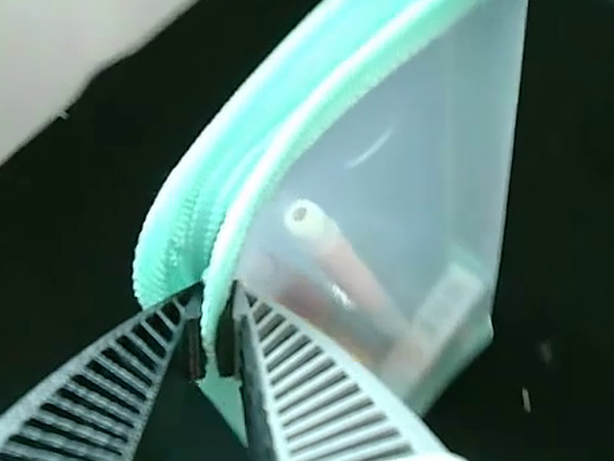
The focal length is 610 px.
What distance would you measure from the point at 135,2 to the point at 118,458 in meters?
0.39

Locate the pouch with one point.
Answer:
(427,157)

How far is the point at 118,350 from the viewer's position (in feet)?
0.35

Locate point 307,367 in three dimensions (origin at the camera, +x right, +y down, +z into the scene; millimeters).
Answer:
(0, 23, 105)

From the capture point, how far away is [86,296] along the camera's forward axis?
363mm

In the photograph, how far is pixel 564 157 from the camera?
0.30m

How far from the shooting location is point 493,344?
0.935 ft

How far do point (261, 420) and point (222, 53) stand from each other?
1.023ft

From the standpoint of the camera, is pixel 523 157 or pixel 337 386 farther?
pixel 523 157

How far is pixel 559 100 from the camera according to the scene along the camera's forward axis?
306 millimetres

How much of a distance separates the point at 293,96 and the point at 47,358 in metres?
0.29

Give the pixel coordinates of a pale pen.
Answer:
(336, 256)

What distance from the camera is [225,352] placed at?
12.9cm

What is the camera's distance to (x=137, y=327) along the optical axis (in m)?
0.12

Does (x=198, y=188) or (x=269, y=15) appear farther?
(x=269, y=15)

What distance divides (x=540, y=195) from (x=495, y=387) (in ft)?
0.30

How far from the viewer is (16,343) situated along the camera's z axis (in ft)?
1.21

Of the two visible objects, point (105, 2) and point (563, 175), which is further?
point (105, 2)

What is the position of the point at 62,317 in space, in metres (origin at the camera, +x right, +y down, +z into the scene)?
(-0.149, 0.053, 0.364)
